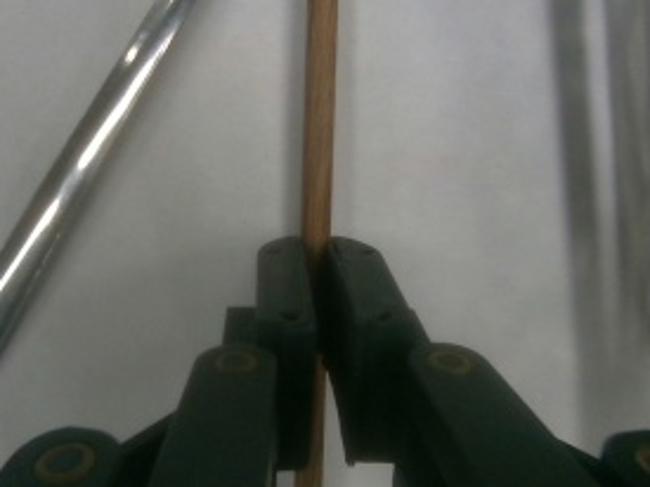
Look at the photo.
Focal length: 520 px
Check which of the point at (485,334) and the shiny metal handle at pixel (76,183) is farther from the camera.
The point at (485,334).
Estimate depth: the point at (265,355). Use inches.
Maybe 2.5 inches.
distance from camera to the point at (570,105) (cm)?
Looks like 11.9 centimetres.
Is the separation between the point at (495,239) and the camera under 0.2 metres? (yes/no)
Yes.
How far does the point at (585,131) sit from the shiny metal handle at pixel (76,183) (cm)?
11.2 centimetres
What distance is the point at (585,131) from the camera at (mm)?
121 millimetres.
